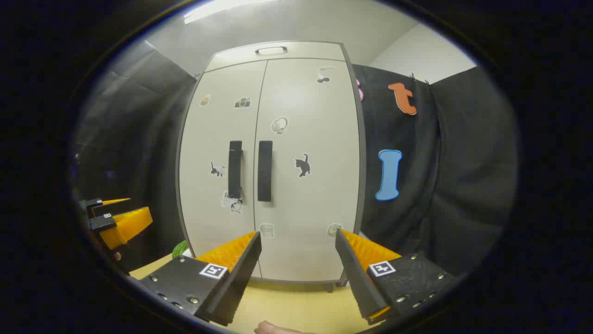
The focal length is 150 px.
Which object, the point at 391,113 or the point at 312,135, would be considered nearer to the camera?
the point at 312,135

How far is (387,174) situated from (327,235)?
0.505 metres

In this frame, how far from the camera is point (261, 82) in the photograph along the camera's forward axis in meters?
0.331

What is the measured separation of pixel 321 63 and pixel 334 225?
0.503m

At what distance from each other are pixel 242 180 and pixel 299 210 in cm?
15.6

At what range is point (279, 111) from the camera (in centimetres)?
32.8

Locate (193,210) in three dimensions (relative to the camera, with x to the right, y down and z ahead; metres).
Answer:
(-0.302, 0.132, 0.340)

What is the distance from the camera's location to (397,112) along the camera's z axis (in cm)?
60.4

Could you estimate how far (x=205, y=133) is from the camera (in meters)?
0.336

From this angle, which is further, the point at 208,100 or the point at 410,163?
the point at 410,163

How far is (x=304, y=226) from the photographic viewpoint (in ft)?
1.071

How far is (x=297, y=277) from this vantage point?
0.326 metres

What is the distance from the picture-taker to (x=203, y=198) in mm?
338

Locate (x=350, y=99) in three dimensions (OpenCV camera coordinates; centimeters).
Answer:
(13.3, -20.1, 31.7)

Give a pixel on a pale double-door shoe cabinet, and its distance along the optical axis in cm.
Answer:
(305, 93), 32.4 cm

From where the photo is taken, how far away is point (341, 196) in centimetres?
32.2

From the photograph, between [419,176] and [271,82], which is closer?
[271,82]

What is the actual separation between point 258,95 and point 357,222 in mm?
435
